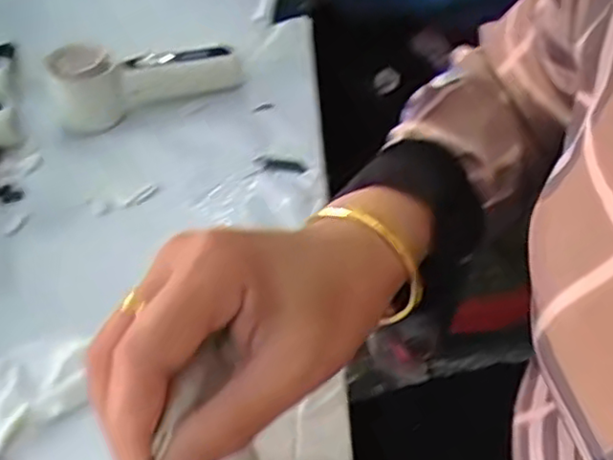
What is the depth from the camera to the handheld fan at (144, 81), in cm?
55.7
